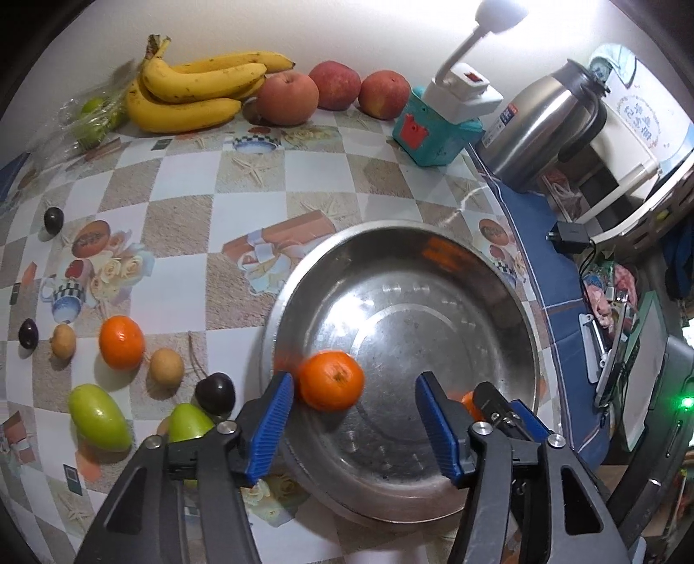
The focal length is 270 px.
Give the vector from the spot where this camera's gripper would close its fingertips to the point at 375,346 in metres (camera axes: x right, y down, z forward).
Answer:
(0.019, -0.004, 0.068)

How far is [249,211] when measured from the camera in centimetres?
20.5

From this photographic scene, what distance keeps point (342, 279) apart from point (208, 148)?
204 millimetres

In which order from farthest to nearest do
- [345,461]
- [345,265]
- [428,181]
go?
[428,181] > [345,265] > [345,461]

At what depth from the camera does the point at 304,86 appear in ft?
0.705

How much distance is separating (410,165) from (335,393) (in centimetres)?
27.4

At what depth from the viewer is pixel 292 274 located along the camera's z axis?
16.4 cm

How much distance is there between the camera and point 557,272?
32.3cm

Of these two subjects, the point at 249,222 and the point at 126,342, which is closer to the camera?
the point at 126,342

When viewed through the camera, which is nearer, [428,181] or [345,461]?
[345,461]

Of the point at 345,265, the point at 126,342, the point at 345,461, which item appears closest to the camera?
the point at 126,342

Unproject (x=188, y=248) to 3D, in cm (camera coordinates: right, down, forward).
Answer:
(-12.9, -4.5, 18.0)

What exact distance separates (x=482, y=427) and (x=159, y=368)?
171 millimetres

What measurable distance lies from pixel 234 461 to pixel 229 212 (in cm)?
19.6

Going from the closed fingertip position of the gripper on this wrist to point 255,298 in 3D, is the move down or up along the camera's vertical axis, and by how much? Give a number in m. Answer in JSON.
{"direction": "up", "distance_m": 0.040}

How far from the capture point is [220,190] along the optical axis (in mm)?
203

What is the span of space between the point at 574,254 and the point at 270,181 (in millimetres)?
525

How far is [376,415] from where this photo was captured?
18.1 centimetres

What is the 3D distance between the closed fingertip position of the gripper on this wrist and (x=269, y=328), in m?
0.055

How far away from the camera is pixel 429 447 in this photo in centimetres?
18.3

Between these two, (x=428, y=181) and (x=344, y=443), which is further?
(x=428, y=181)

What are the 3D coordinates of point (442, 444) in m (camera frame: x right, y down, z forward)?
(0.031, 0.048, 0.079)

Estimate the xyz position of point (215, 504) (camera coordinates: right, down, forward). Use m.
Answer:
(-0.033, 0.049, 0.045)

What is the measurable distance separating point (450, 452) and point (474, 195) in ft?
1.099

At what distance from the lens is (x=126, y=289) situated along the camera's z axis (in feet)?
0.503

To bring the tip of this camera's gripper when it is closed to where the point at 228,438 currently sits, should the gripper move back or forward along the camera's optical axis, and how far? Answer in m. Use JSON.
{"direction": "back", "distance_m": 0.060}

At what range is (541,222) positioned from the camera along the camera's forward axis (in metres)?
0.360
